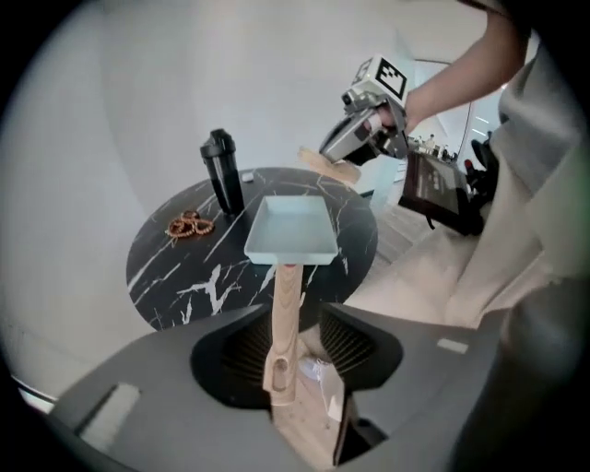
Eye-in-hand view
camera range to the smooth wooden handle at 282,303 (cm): 18.2
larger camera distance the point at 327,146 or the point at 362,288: point at 362,288
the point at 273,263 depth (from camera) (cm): 24.6
